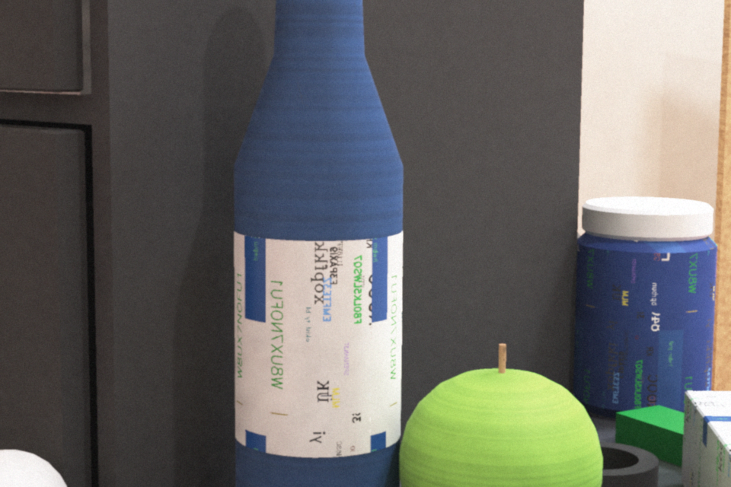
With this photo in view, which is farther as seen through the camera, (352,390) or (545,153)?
(545,153)

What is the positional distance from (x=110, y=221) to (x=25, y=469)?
88 millimetres

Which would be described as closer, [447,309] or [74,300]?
[74,300]

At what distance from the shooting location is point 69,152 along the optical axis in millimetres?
482

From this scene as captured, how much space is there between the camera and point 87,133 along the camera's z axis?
2.786 ft

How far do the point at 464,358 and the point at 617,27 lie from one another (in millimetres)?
3012

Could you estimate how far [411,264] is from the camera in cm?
59.8

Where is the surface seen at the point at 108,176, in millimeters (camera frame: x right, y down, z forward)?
(-88, -23, 478)

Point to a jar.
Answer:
(643, 303)

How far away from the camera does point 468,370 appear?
63.5cm

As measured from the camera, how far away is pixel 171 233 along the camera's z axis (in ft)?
1.637

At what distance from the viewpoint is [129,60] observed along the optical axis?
18.81 inches

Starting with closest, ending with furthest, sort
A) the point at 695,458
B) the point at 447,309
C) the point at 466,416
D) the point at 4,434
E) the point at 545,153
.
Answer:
the point at 466,416 → the point at 4,434 → the point at 695,458 → the point at 447,309 → the point at 545,153

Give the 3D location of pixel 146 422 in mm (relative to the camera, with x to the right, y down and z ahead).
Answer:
(-78, 64, 499)

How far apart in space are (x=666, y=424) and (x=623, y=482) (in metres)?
0.097

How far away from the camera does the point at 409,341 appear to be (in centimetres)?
60.2

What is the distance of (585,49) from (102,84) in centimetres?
312.2

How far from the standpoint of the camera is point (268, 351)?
0.478 m
